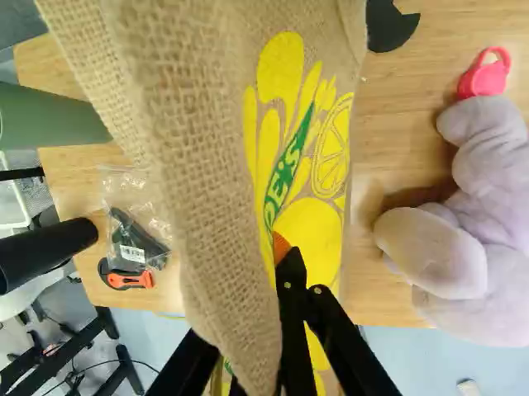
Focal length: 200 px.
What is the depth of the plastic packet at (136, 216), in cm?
42.7
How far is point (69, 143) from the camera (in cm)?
29.5
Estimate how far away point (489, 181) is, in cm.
21.6
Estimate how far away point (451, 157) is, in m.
0.292
